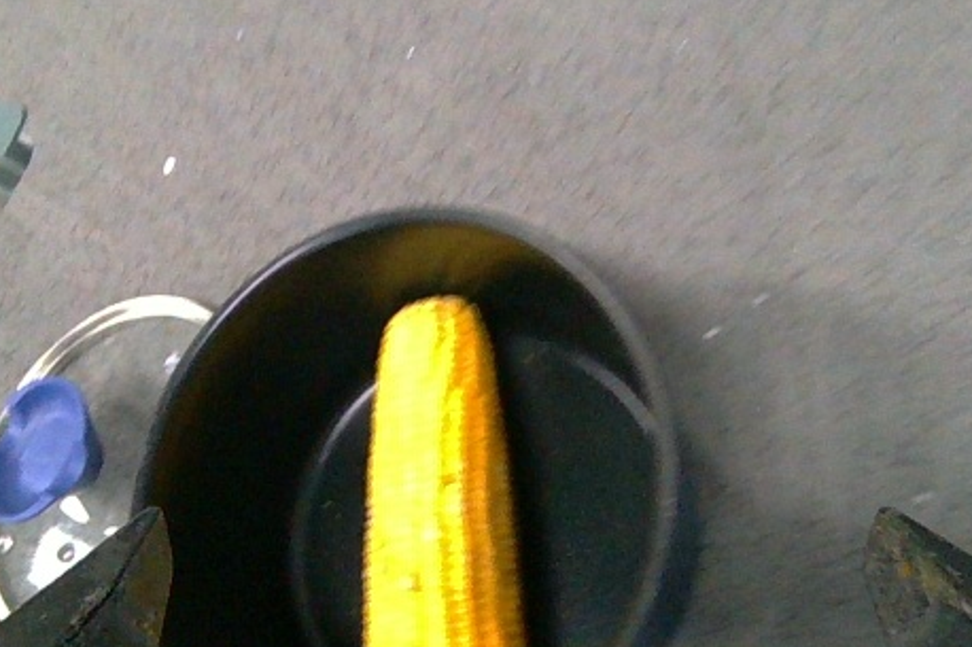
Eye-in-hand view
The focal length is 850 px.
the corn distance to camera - 262 millimetres
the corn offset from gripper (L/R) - Left by 5 millimetres
